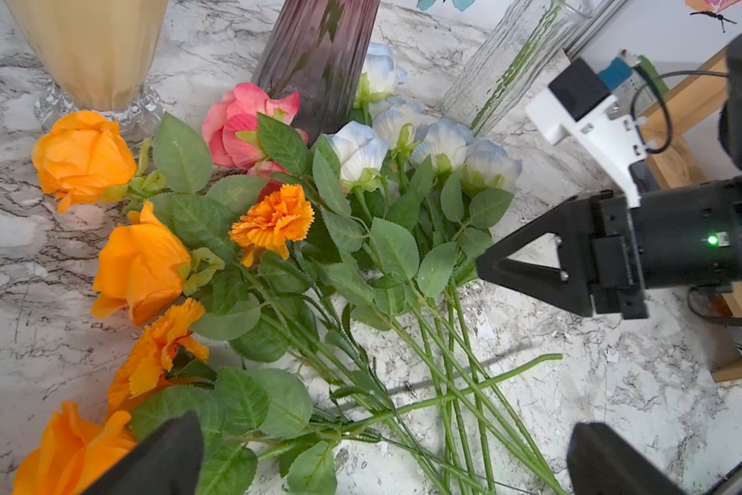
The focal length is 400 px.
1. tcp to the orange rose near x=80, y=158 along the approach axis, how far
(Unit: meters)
About 0.198 m.
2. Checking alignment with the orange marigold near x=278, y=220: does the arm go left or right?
Left.
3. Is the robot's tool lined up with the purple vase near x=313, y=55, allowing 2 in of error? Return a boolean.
False
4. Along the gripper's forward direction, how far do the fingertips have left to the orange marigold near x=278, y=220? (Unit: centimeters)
About 18.7 cm.
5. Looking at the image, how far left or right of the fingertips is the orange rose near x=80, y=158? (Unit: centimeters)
20.8 cm to the left.
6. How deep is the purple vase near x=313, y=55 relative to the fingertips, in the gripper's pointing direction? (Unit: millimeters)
About 293 mm.
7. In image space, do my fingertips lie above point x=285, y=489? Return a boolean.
True.
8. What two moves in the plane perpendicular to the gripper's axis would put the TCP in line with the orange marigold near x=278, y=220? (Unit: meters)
0.075 m to the left, 0.043 m down.
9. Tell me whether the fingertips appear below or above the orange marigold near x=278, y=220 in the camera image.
Below.
